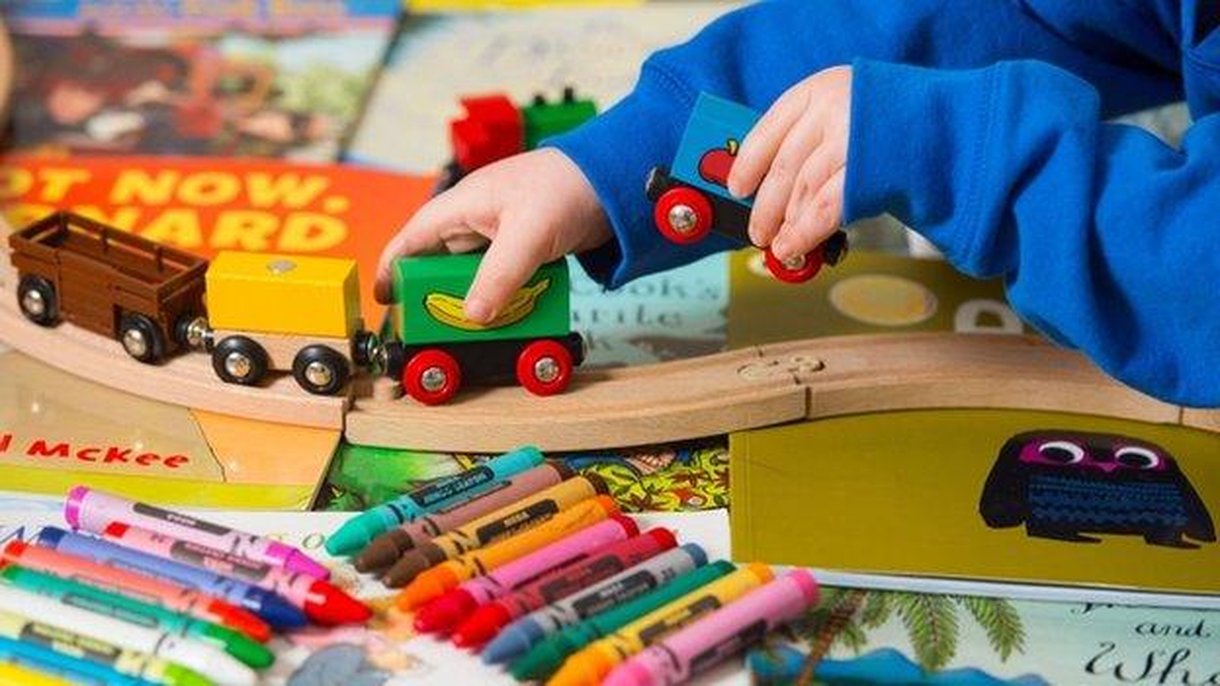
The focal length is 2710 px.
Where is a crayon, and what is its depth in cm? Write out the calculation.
Pixel: (176, 575)
Endpoints: (40, 532), (304, 616)
Size in the image = √((304 - 40)² + (616 - 532)²) = 277 px
Real size ≈ 8.7 cm
Distance from the camera = focal length × real size / size in the image = 2710 × 8.7 / 277 = 85.1 cm
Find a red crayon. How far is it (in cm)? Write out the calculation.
Pixel: (249, 571)
Endpoints: (106, 526), (372, 614)
Size in the image = √((372 - 106)² + (614 - 526)²) = 280 px
Real size ≈ 8.9 cm
Distance from the camera = focal length × real size / size in the image = 2710 × 8.9 / 280 = 86.1 cm
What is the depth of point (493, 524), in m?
0.890
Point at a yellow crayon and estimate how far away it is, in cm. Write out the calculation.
Pixel: (505, 552)
Endpoints: (397, 600), (612, 501)
Size in the image = √((612 - 397)² + (600 - 501)²) = 237 px
Real size ≈ 7.6 cm
Distance from the camera = focal length × real size / size in the image = 2710 × 7.6 / 237 = 86.9 cm
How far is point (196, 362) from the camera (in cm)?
100.0
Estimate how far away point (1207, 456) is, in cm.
97.6
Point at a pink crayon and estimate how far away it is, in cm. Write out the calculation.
Pixel: (182, 528)
Endpoints: (69, 501), (329, 571)
Size in the image = √((329 - 69)² + (571 - 501)²) = 269 px
Real size ≈ 8.8 cm
Distance from the camera = focal length × real size / size in the image = 2710 × 8.8 / 269 = 88.7 cm
